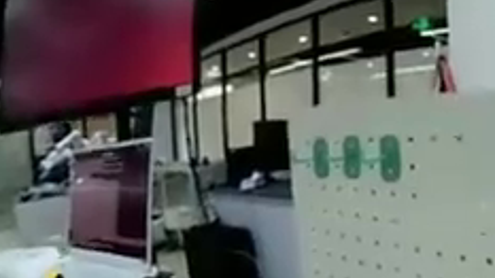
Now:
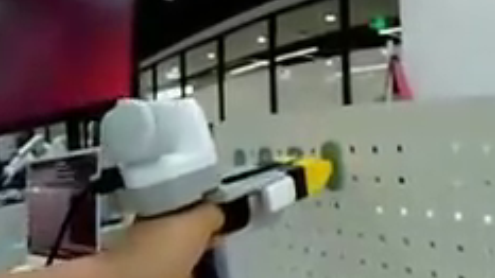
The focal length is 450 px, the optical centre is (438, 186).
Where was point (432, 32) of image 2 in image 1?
[479, 33]
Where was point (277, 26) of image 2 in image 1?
[319, 26]
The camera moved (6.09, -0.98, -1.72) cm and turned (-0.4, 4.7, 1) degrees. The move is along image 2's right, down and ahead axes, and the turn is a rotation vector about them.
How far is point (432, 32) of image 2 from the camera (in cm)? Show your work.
Same point in image 1: (479, 33)
Lens distortion: too large to triangulate
Estimated depth ≈ 275.1 cm
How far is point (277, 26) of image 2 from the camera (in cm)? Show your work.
Same point in image 1: (319, 26)
Lens distortion: too large to triangulate
Estimated depth ≈ 441.0 cm
